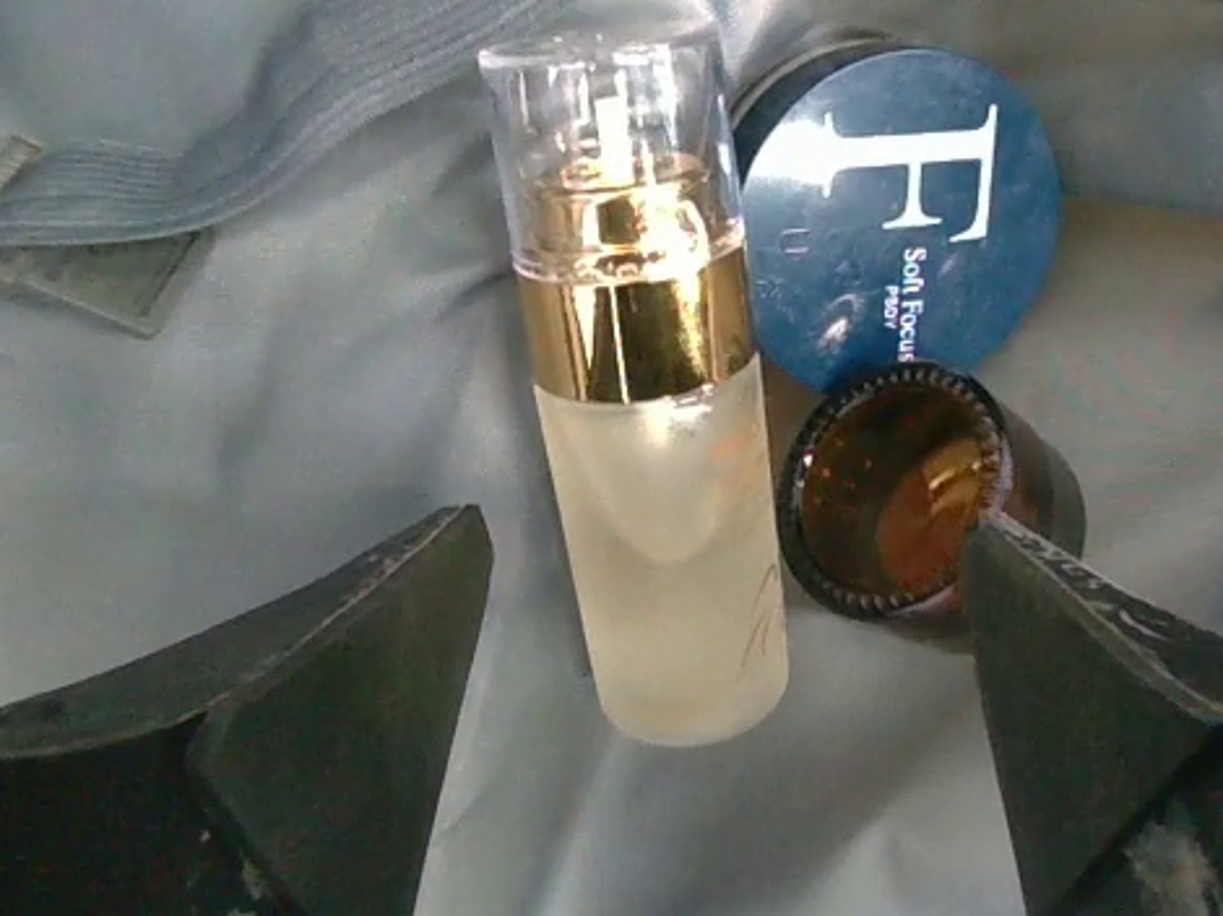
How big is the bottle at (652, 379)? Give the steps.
True size ~ 12.1 cm
Opposite edges: (596, 35), (711, 739)
Size in the image = sqrt((711 - 596)**2 + (739 - 35)**2) = 713 px
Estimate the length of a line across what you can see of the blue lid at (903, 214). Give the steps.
True size ~ 5.6 cm
Opposite edges: (885, 41), (918, 357)
Size in the image = sqrt((918 - 885)**2 + (357 - 41)**2) = 318 px
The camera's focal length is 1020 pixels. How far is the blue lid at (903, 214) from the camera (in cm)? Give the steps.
Depth = focal length * true size / size in the image = 1020 * 5.6 / 318 = 18.0 cm
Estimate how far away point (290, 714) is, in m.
0.087
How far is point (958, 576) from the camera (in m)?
0.157
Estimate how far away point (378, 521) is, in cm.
17.5
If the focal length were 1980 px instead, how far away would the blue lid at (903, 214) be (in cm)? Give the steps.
Depth = focal length * true size / size in the image = 1980 * 5.6 / 318 = 34.9 cm
